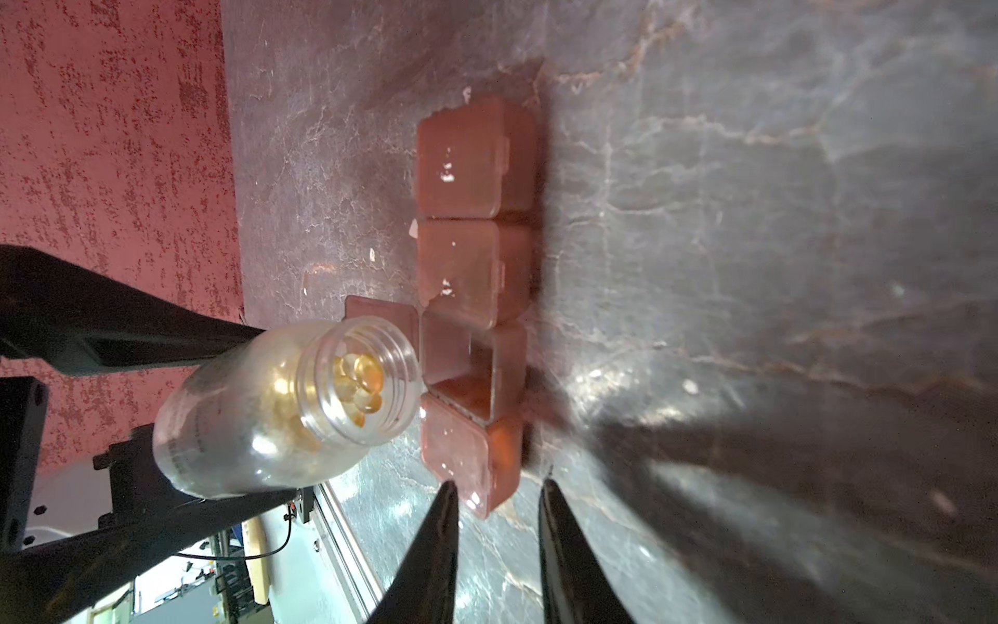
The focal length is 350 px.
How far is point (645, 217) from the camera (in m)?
0.085
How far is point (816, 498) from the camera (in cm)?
6.7
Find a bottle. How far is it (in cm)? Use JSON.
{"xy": [282, 412], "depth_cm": 10.0}
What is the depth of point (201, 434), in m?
0.108
